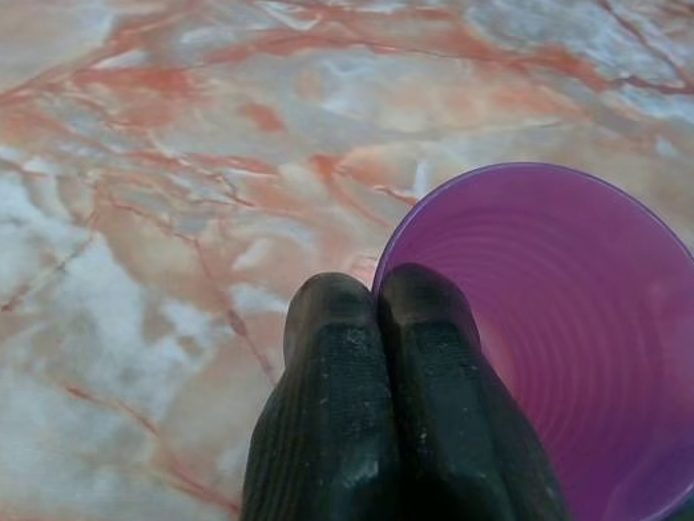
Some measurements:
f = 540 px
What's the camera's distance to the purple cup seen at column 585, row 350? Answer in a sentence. The camera sees the purple cup seen at column 585, row 350 at a depth of 0.144 meters.
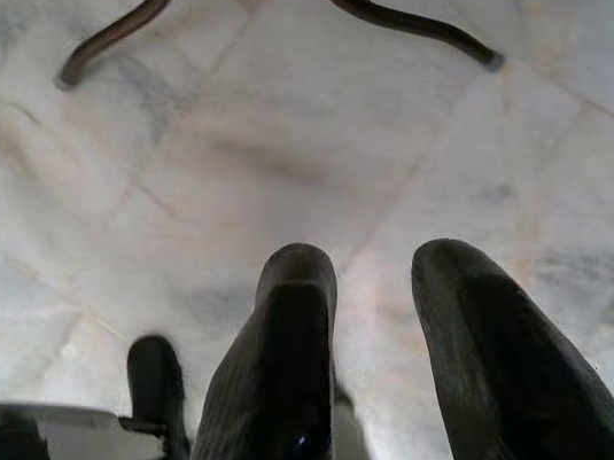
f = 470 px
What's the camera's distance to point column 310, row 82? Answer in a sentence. The camera sees point column 310, row 82 at a depth of 0.662 meters.
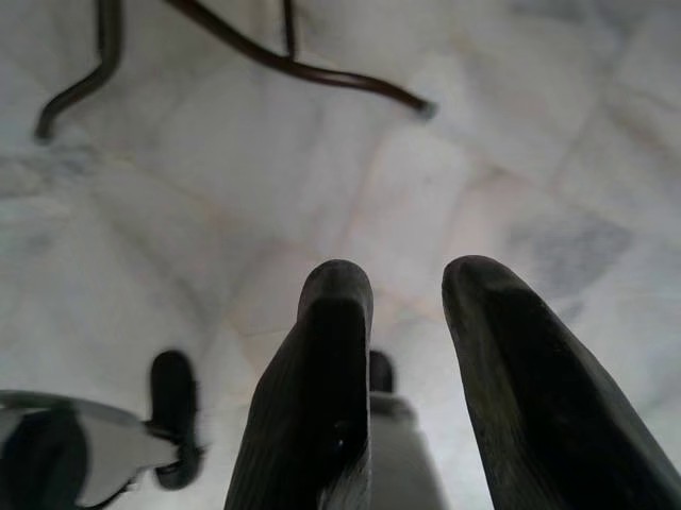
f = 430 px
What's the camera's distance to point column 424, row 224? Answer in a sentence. The camera sees point column 424, row 224 at a depth of 0.655 meters.
